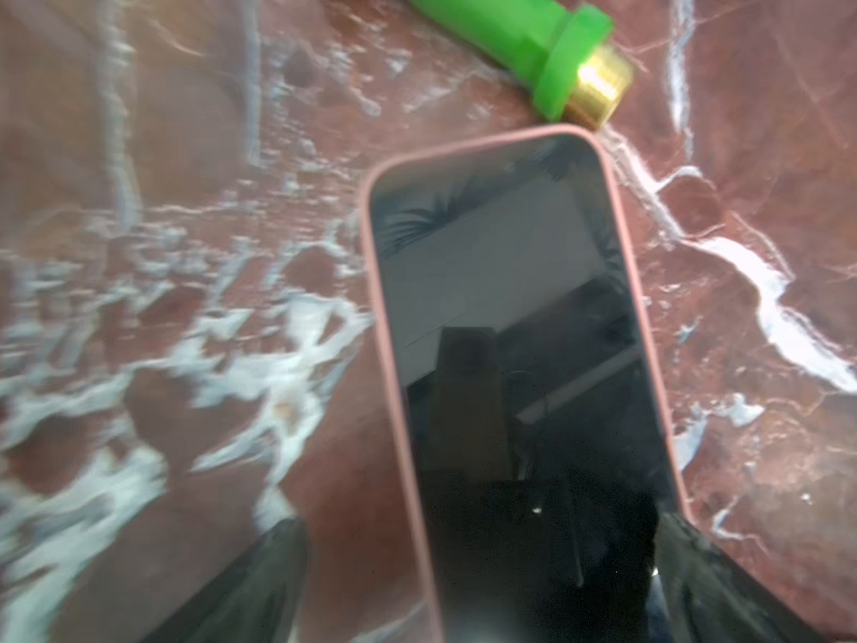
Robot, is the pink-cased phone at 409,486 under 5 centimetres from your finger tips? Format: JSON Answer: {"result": true}
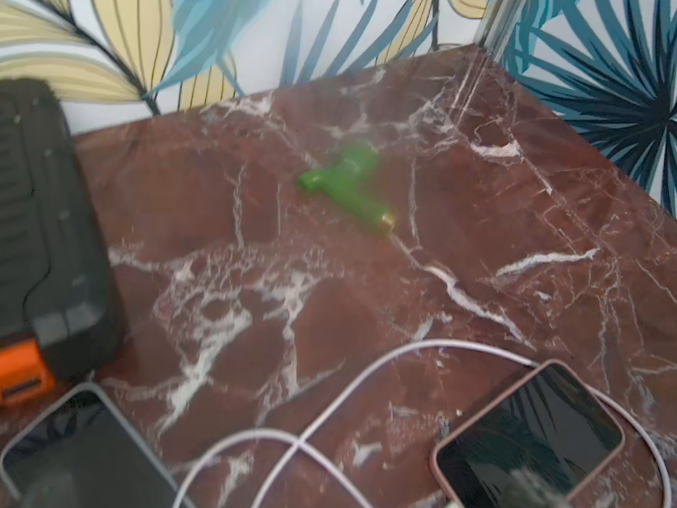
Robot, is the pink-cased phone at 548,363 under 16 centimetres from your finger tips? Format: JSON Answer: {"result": false}
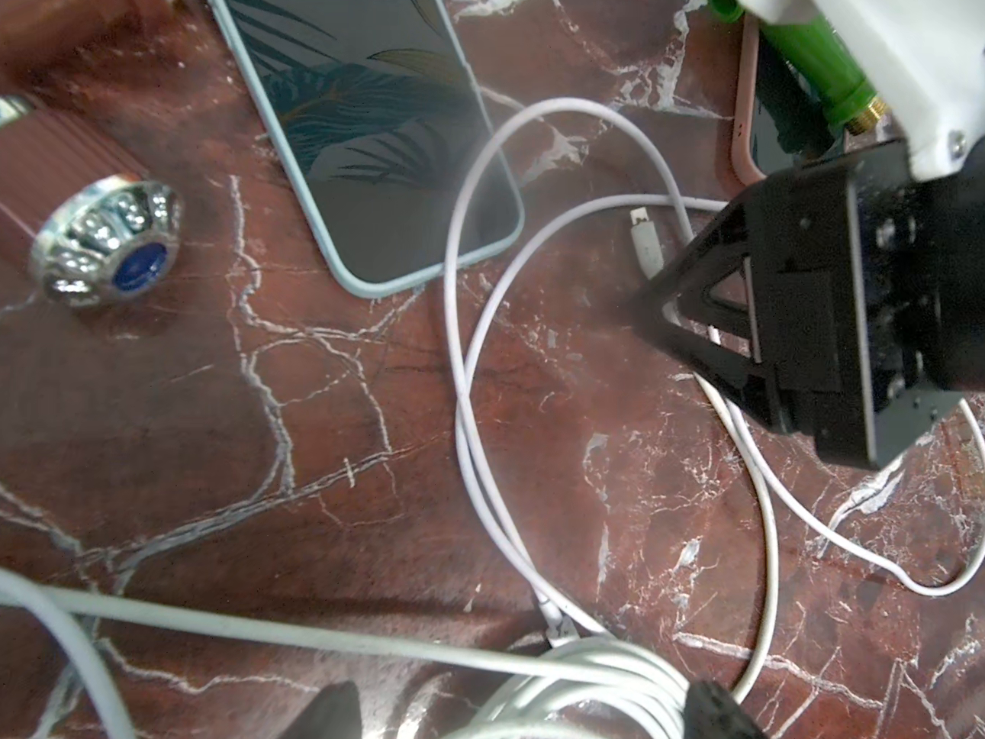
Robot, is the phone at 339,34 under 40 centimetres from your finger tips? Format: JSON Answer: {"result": true}
